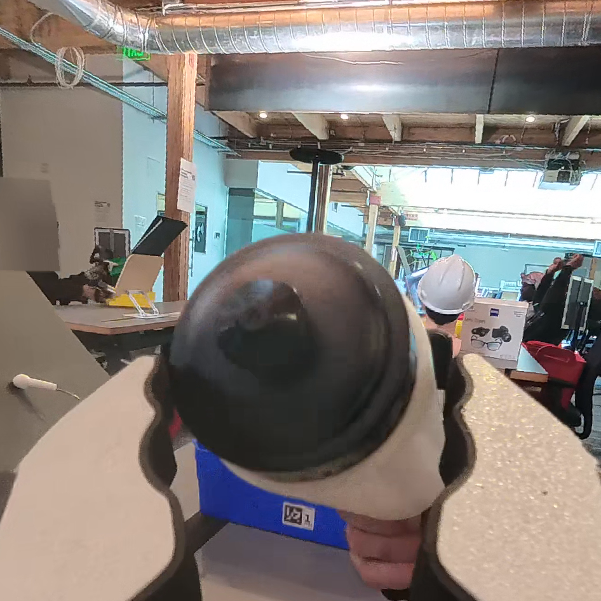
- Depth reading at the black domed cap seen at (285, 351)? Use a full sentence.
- The range from the camera to the black domed cap seen at (285, 351) is 11.7 cm.
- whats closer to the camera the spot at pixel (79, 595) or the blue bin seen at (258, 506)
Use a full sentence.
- Looking at the spot at pixel (79, 595) and the blue bin seen at (258, 506), the camera sits closer to the spot at pixel (79, 595).
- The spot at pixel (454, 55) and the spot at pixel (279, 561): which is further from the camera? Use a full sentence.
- Between the spot at pixel (454, 55) and the spot at pixel (279, 561), the object deeper in the scene is the spot at pixel (454, 55).
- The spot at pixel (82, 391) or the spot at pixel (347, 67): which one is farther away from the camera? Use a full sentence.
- Comparing the spot at pixel (347, 67) and the spot at pixel (82, 391), the more distant object is the spot at pixel (347, 67).
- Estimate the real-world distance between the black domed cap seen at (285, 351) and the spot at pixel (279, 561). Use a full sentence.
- The distance from the black domed cap seen at (285, 351) to the spot at pixel (279, 561) is 49.4 cm.
